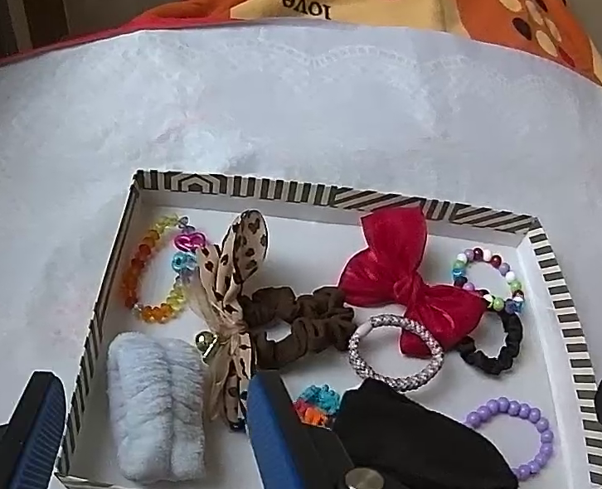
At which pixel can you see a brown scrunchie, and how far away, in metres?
[291,328], 0.319 metres

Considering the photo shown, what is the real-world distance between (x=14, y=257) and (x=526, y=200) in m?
0.443

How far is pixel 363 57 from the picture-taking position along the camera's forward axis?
1.514ft

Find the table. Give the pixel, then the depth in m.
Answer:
[241, 96], 0.426 m

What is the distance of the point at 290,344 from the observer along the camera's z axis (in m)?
0.300

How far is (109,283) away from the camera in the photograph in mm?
295

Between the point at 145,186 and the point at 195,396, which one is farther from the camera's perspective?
the point at 145,186

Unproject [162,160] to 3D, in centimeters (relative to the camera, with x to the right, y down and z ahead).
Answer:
(-11.1, -6.9, 39.8)

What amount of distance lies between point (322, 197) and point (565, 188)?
27.4 cm

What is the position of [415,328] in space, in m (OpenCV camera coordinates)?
(0.076, 0.053, 0.326)

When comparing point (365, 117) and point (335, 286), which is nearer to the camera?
point (335, 286)

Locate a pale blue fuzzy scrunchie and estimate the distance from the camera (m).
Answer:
[158,419], 0.232 m

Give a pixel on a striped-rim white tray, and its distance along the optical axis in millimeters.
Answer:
[565,295], 350 millimeters

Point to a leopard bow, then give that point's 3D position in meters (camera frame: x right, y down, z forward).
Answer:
(233, 295), at (-0.040, 0.030, 0.303)

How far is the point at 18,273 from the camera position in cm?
31.2

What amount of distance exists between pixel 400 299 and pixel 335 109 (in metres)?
0.181

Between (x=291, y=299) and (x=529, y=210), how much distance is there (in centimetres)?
27.0

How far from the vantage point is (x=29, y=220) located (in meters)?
0.344

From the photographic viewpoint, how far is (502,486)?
0.755 feet

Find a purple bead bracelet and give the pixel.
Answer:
[519, 432]

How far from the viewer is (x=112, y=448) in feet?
0.819

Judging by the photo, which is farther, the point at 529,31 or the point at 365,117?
the point at 529,31

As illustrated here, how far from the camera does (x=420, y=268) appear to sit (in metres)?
0.382
